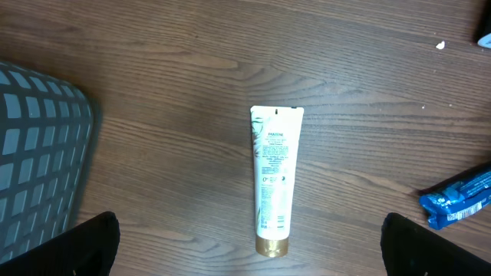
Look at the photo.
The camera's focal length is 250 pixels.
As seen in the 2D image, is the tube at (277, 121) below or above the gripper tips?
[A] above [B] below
A
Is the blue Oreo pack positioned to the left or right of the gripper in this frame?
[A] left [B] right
B
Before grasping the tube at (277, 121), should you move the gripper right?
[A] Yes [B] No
A
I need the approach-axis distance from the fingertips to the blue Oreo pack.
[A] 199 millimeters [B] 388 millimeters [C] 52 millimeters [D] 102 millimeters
A
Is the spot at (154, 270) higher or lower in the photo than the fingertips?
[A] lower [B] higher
A
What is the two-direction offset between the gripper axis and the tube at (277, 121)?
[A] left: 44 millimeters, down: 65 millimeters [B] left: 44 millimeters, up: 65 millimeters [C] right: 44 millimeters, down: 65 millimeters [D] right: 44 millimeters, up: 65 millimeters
C
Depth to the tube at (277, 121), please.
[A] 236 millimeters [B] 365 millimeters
B
